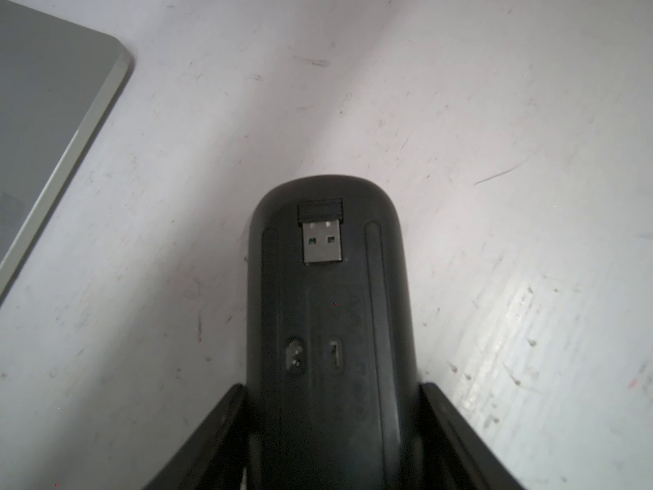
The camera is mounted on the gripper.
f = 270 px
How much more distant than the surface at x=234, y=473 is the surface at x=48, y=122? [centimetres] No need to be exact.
7 cm
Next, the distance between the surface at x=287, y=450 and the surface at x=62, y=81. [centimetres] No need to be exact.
19 cm
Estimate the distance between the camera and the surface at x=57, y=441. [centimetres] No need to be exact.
12 cm
